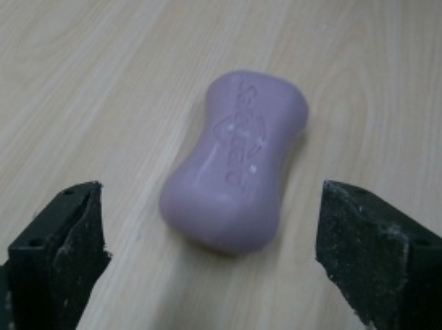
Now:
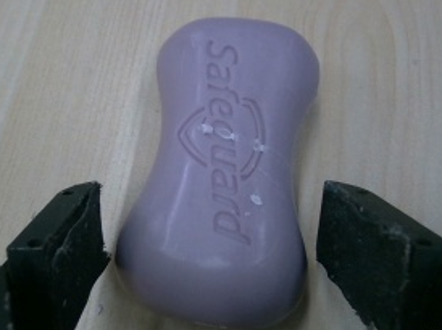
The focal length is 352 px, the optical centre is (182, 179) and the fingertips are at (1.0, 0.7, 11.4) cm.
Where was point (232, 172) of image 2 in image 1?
[241, 152]
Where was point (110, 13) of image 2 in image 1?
[180, 60]
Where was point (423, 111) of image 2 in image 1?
[378, 156]
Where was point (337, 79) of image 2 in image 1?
[324, 127]
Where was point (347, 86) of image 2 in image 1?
[329, 132]
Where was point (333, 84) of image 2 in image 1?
[320, 129]
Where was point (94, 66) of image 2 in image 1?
[163, 90]
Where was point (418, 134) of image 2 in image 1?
[372, 169]
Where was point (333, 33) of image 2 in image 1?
[326, 98]
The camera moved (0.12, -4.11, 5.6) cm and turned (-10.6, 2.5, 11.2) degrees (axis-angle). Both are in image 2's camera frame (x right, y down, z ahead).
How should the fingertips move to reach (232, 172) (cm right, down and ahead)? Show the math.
Same point in image 1: (241, 152)
Lens distortion: small
Without the rotation = (241, 152) rotated by (10.6, -2.5, -11.2) degrees = (214, 76)
Shift in y = 76 - 172 = -96 px
Pixels from centre = 76 - 179 = -103 px
Depth = (focal length * move down - pixels from centre * move ahead) / shift = (352 * (-4.11) - (-103) * 5.6) / (-96) = (-1446.72 - (-576.8)) / (-96) = -869.92 / (-96) = 9.1 cm
Right of the camera = (x - centre x) * depth / focal length = (232 - 182) * 9.1 / 352 = 1.3 cm
Down from the camera = (y - centre y) * depth / focal length = (172 - 179) * 9.1 / 352 = -0.2 cm
From the fingertips = (right, down, depth) - fingertips = (1.3, -0.2, 9.1) - (1.0, 0.7, 11.4) = (0.3, -0.9, -2.3) cm
Between the fingers? maybe
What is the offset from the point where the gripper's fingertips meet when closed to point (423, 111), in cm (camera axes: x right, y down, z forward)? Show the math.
Same point in image 1: (378, 156)
Lens distortion: small
Without the rotation = (378, 156) rotated by (10.6, -2.5, -11.2) degrees = (351, 53)
Shift in x = 351 - 423 = -72 px
Pixels from centre = 351 - 182 = 169 px
Depth = (focal length * move right - pixels from centre * move ahead) / shift = (352 * 0.12 - 169 * 5.6) / (-72) = (42.24 - 946.4) / (-72) = -904.16 / (-72) = 12.6 cm
Right of the camera = (x - centre x) * depth / focal length = (423 - 182) * 12.6 / 352 = 8.6 cm
Down from the camera = (y - centre y) * depth / focal length = (111 - 179) * 12.6 / 352 = -2.4 cm
From the fingertips = (right, down, depth) - fingertips = (8.6, -2.4, 12.6) - (1.0, 0.7, 11.4) = (7.6, -3.1, 1.2) cm
Between the fingers? no
